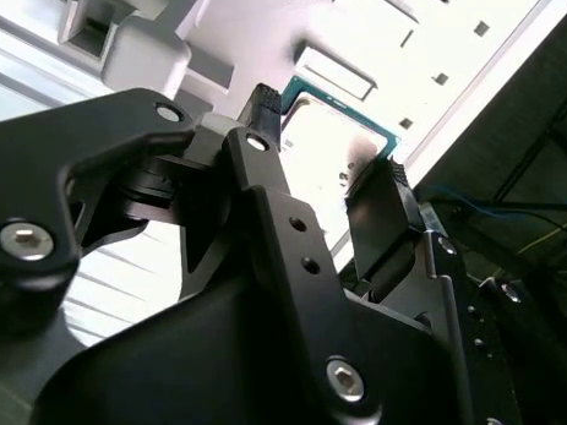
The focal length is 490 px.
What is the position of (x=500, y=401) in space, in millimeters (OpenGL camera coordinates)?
(37, -32, -81)

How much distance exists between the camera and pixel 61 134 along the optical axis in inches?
3.43

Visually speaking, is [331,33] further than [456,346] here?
Yes

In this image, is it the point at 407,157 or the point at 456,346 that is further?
the point at 407,157

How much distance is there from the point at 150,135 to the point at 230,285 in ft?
0.124

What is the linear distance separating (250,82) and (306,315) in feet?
0.961

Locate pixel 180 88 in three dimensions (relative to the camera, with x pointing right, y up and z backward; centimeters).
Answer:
(-7.2, 8.6, -34.6)

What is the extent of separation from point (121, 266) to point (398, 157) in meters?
0.268

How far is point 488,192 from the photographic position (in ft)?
4.472

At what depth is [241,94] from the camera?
350 millimetres

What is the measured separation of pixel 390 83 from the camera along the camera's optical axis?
34.5 cm

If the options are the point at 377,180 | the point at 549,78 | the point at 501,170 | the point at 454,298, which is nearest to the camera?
the point at 454,298

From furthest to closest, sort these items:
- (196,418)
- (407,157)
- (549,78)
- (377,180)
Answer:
(549,78)
(407,157)
(377,180)
(196,418)

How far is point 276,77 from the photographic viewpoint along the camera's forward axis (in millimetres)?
343

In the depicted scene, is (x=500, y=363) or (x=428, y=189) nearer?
(x=500, y=363)

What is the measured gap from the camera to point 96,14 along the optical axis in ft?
1.024

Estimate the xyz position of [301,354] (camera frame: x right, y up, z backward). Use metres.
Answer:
(0.003, -0.020, -0.067)

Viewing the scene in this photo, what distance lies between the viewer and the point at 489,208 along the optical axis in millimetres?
1328

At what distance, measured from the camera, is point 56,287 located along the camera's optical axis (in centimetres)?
6.4

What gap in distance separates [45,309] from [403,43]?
302 mm

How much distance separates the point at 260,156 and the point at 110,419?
6.9 cm

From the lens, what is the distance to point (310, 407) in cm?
6.2

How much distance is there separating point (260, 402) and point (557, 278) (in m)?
1.726
